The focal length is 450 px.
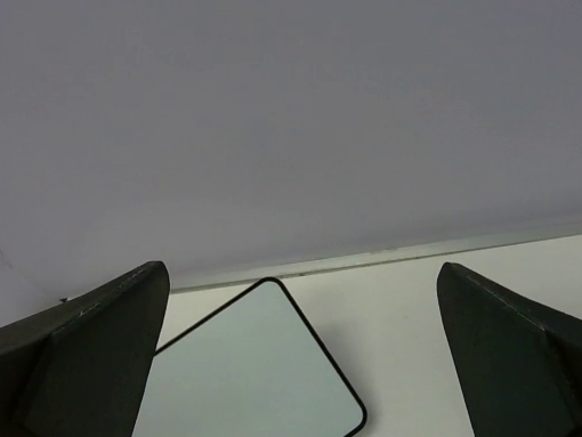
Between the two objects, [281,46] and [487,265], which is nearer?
[281,46]

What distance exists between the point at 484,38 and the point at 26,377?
0.48m

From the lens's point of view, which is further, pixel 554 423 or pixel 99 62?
pixel 99 62

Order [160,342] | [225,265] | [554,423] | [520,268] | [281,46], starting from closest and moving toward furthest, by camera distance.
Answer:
[554,423] → [281,46] → [520,268] → [160,342] → [225,265]

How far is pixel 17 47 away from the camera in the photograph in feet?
1.58

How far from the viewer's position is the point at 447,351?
0.56 m

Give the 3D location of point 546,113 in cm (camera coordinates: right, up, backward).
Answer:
(29.7, 12.2, -50.9)

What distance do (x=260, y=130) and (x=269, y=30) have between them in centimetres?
13.5

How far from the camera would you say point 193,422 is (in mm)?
533

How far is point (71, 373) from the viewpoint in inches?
3.56

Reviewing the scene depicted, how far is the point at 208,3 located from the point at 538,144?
0.42 m

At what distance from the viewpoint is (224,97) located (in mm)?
518

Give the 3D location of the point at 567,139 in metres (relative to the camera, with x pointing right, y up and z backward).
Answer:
(0.340, 0.097, -0.537)

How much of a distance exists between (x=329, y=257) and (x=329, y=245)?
2.9 centimetres

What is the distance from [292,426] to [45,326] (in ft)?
1.60

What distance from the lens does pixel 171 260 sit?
0.81m

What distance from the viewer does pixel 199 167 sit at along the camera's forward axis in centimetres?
61.2

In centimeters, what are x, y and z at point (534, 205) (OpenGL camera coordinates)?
(35.0, 1.8, -63.3)

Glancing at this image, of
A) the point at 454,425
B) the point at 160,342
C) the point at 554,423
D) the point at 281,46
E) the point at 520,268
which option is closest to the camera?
the point at 554,423

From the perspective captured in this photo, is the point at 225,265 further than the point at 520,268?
Yes

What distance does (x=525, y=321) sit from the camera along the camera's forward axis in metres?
0.09

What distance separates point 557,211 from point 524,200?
2.30 inches

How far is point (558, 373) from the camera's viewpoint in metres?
0.08
